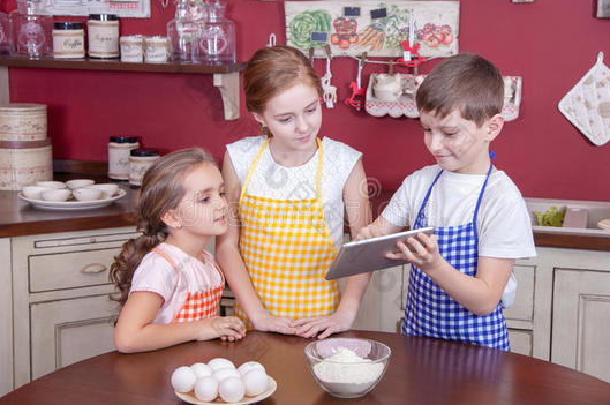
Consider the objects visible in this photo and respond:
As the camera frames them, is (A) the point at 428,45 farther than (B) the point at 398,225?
Yes

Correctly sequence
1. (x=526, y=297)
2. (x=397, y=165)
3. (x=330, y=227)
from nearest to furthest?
(x=330, y=227)
(x=526, y=297)
(x=397, y=165)

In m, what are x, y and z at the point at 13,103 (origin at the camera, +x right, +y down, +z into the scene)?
(-1.09, -0.37, 3.14)

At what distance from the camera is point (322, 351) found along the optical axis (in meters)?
1.43

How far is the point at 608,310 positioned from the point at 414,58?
3.36ft

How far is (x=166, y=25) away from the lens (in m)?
3.04

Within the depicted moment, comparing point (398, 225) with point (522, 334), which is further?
point (522, 334)

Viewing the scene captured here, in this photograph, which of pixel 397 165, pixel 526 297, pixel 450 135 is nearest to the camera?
pixel 450 135

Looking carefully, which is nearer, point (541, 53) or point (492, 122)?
point (492, 122)

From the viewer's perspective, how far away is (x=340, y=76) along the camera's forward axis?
290 centimetres

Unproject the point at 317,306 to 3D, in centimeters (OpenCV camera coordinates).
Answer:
(3, 24, 196)

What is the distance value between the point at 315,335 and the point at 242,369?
0.33 metres

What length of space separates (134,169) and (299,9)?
0.79 metres

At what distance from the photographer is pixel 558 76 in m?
2.71

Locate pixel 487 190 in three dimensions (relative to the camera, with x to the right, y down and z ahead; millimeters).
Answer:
(376, -24, 1727)

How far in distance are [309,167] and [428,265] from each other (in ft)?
1.72

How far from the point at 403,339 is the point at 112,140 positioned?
68.7 inches

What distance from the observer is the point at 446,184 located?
70.5 inches

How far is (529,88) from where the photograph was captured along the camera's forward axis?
274cm

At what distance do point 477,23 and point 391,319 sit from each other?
1013 millimetres

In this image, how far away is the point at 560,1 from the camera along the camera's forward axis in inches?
105

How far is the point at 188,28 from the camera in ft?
9.43

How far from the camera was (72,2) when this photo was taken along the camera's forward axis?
3.10 m
